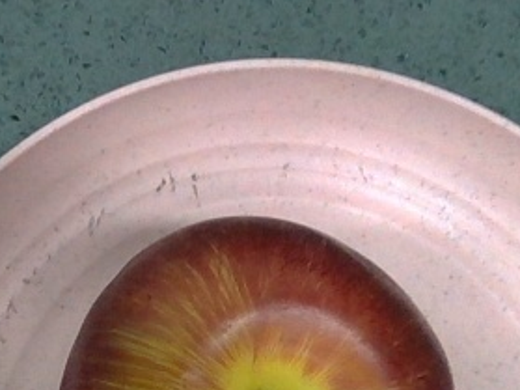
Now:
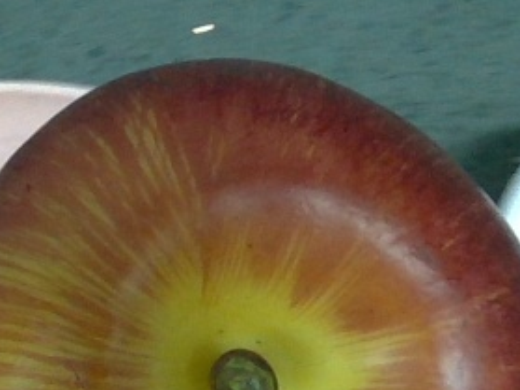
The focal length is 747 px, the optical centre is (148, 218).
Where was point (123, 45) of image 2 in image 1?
[428, 56]
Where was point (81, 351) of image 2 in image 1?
moved
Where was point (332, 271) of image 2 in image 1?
moved
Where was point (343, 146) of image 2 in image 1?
moved
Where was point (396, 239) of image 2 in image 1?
moved
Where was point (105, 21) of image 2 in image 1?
[412, 31]
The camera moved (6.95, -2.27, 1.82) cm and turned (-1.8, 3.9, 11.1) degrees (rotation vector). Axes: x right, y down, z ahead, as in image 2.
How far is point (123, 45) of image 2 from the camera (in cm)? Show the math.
Match in image 1: (428, 56)
Lens distortion: small
With the camera's turn undone = (428, 56) rotated by (1.8, -3.9, -11.1) degrees = (336, -10)
Parallax in x = 336 - 123 = 213 px
Pixels from centre = 336 - 148 = 188 px
Depth = (focal length · move right - pixels from centre · move ahead) / parallax = (747 · 6.95 - 188 · 1.82) / 213 = (5191.65 - 342.16) / 213 = 4849.49 / 213 = 22.8 cm
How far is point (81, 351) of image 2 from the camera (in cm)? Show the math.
Match in image 1: it moved, so can't triangulate
Depth ≈ 7.3 cm
